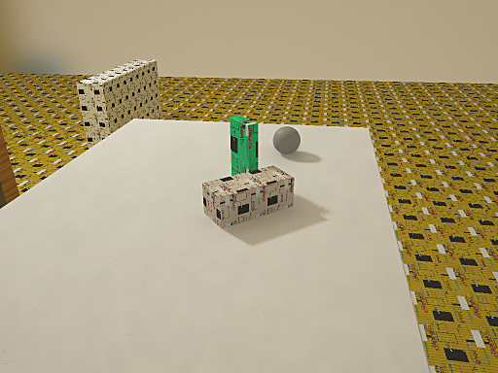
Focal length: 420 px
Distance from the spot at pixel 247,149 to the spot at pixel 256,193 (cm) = 10.9 cm
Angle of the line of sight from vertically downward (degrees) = 65°
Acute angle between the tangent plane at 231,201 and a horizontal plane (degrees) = 90°
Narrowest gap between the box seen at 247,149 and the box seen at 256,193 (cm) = 3.5 cm
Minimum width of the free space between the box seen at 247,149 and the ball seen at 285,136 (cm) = 11.6 cm
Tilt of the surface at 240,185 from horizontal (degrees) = 0°
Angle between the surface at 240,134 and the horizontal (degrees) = 90°
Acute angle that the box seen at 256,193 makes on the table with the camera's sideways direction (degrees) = 31°
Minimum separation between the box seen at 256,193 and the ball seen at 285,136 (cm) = 16.1 cm
